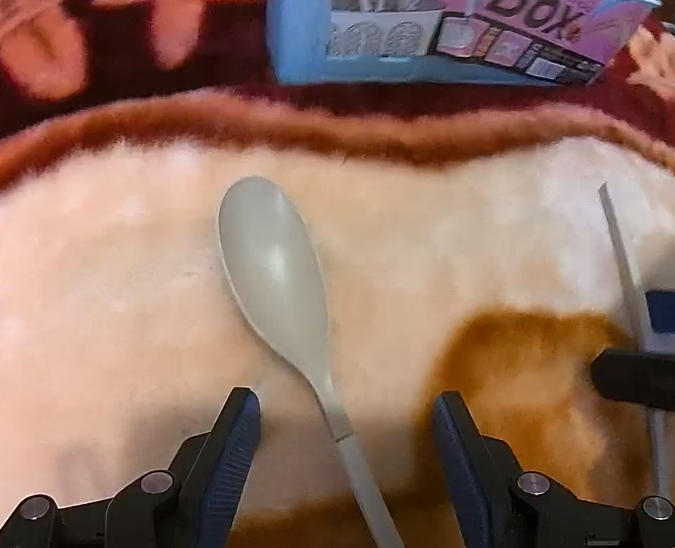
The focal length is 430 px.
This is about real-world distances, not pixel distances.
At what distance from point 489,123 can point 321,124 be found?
2.89 inches

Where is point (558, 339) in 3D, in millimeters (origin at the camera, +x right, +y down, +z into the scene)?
(79, 23, 139)

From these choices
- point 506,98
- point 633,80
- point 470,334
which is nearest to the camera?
point 470,334

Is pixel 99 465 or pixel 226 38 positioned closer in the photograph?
pixel 99 465

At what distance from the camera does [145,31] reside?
17.0cm

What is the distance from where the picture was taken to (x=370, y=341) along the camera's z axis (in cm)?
13.0

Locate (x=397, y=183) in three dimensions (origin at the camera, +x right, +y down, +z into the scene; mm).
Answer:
(21, -33, 152)

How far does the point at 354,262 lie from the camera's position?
13.8cm

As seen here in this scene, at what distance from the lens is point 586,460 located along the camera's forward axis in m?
0.12

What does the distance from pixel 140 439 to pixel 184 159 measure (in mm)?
95

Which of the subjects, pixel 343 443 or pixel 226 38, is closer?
pixel 343 443

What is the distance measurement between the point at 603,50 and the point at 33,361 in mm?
287

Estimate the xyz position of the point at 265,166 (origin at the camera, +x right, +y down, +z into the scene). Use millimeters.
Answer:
(-25, -37, 147)

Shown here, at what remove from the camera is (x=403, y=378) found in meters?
0.13

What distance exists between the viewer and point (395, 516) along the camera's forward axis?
11.3 cm

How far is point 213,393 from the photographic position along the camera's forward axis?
11.9cm

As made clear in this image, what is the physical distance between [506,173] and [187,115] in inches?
4.99

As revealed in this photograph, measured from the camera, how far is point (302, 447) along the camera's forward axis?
117 millimetres

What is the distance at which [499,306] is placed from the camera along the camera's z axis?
141 mm

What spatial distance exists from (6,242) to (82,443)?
0.255ft

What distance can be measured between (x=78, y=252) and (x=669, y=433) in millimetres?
234

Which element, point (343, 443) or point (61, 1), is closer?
point (343, 443)

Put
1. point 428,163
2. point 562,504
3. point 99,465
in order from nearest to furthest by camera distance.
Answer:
point 562,504
point 99,465
point 428,163
